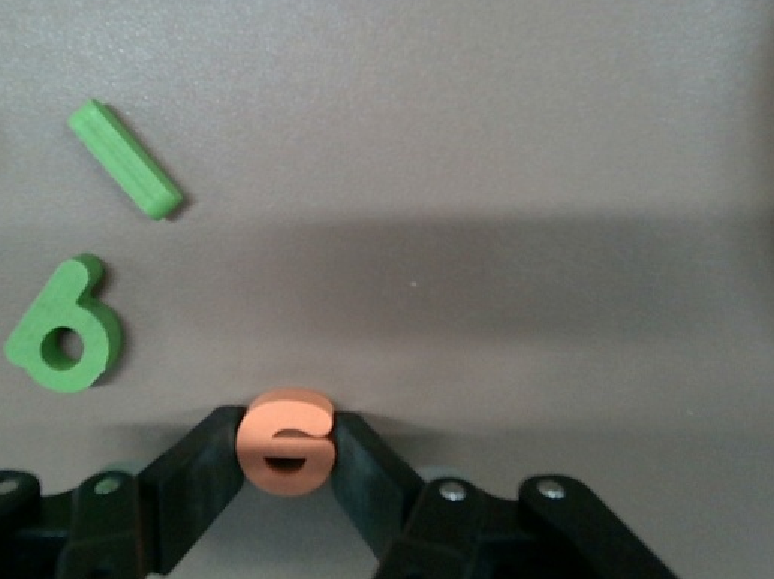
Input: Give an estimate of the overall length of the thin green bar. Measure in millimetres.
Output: 32mm
